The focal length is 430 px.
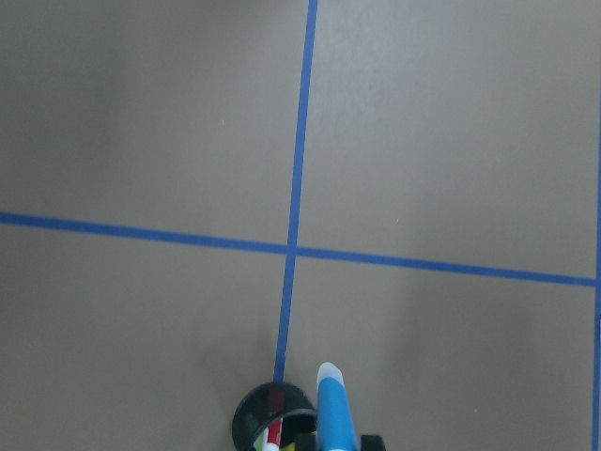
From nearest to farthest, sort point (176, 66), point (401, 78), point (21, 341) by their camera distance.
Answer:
point (21, 341) → point (176, 66) → point (401, 78)

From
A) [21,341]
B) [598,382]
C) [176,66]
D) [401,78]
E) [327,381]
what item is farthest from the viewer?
[598,382]

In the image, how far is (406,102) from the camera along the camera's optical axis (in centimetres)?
48.8

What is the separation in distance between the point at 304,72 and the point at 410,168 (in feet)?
0.512

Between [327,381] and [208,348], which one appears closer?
[327,381]

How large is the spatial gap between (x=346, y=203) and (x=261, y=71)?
163mm

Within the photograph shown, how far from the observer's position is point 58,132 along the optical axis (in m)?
0.396

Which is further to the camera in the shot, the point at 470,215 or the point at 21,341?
the point at 470,215

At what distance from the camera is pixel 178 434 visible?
0.401 metres

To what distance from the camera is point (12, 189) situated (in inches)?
15.07

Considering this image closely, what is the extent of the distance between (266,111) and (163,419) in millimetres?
314

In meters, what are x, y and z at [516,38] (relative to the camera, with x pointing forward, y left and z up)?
(0.535, -0.268, 0.229)

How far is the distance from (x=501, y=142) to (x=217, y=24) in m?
0.350

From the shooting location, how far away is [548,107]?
1.768ft

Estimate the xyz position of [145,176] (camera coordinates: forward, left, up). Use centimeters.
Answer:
(41.2, 14.8, 4.5)

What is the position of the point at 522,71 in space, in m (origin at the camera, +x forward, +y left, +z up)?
(0.533, -0.274, 0.188)

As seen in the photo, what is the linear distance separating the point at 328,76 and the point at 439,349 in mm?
320

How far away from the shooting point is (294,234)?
44.4 centimetres

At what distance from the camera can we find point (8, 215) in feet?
1.248

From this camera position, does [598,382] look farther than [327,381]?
Yes

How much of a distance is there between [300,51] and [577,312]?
0.450m

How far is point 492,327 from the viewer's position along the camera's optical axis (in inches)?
19.40

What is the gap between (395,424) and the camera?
17.88 inches
